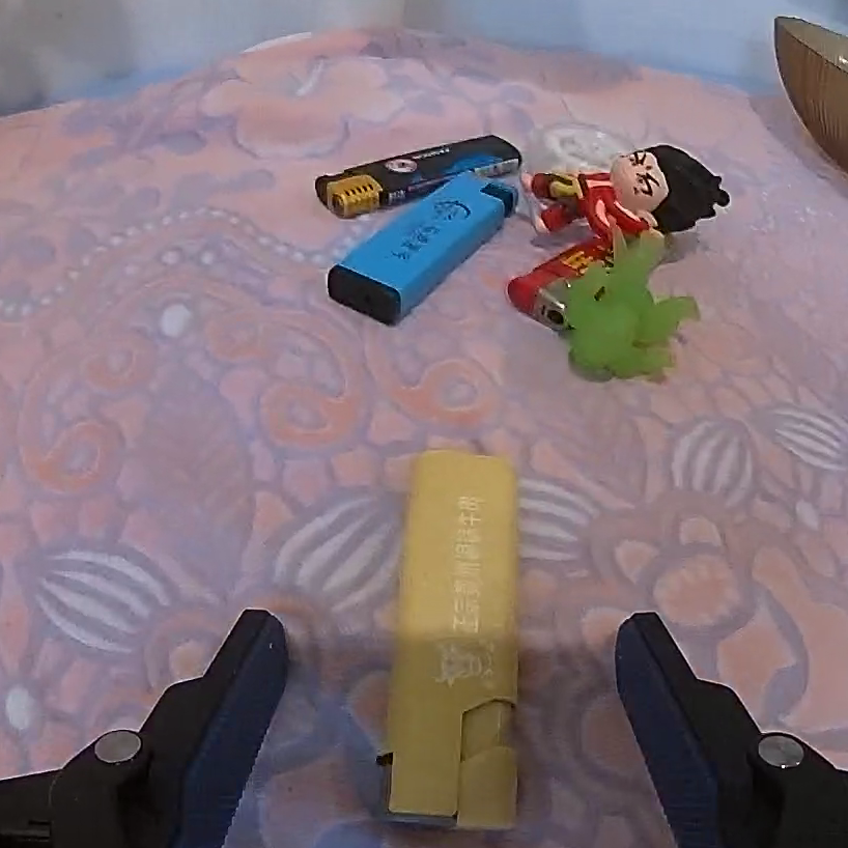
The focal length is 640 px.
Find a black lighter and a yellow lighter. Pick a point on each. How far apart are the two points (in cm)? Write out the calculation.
Black lighter: pixel (417, 171), depth: about 21.5 cm
Yellow lighter: pixel (458, 648), depth: about 11.3 cm
Difference in the image plane: about 13.9 cm
Depth difference = 21.5 - 11.3 = 10.2 cm
Distance = sqrt(difference in the image plane^2 + depth difference^2) = sqrt(13.9^2 + 10.2^2) = 17.2 cm
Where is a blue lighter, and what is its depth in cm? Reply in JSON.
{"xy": [422, 249], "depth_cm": 18.3}
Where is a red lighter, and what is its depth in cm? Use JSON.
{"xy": [546, 280], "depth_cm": 18.4}
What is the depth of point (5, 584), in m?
0.116
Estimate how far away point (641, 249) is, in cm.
18.2
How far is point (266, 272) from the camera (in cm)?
18.6
